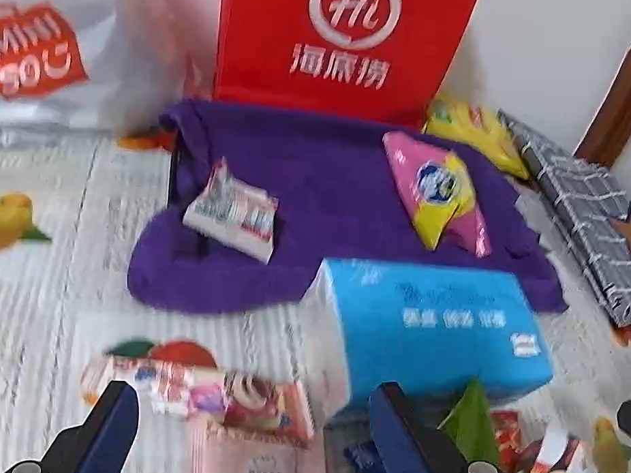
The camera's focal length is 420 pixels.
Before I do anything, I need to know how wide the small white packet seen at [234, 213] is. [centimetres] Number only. 5.8
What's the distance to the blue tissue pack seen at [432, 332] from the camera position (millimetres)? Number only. 214
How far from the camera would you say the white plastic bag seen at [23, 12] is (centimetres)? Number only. 23.2
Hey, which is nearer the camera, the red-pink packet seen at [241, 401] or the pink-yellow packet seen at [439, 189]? red-pink packet
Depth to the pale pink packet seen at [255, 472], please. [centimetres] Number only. 19.4
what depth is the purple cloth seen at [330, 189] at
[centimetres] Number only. 36.5
